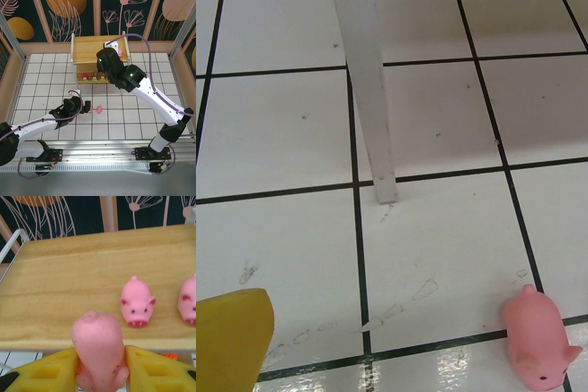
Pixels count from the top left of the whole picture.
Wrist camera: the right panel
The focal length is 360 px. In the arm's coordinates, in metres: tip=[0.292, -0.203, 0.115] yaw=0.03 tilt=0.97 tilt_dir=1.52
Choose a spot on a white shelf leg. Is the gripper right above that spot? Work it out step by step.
White shelf leg: pixel (367, 77)
Where the gripper would land: (422, 339)
Offset right in the image ~ -0.029 m
Offset up in the image ~ 0.078 m
Image right, in the arm's axes = (cos(yaw), sin(yaw)) = (cos(0.03), sin(0.03)) = (1.000, 0.030)
Image up, in the arm's axes = (-sin(yaw), cos(yaw)) = (-0.030, 1.000)
Move = offset right * image right + offset up * image up = -0.029 * (1.000, 0.030) + 0.078 * (-0.030, 1.000) = (-0.031, 0.077) m
New position = tip + move = (0.292, -0.203) + (-0.031, 0.077) = (0.261, -0.126) m
Length of the move = sqrt((-0.031)**2 + 0.077**2) = 0.083 m
Lined up (within 0.02 m)? 0.083 >= 0.02, so no
